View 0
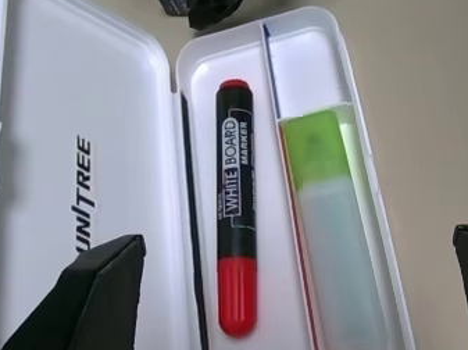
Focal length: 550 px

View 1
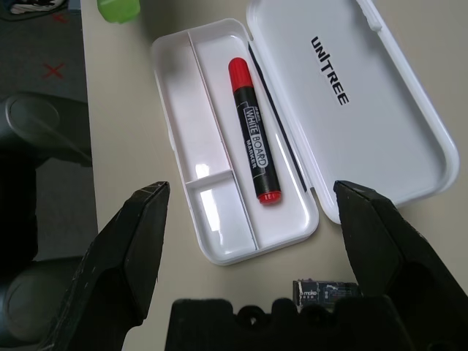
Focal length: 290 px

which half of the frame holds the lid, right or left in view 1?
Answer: Right
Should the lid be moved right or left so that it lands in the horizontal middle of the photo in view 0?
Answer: Right
